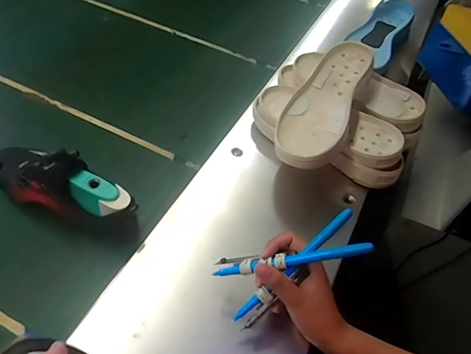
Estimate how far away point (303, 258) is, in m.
0.395
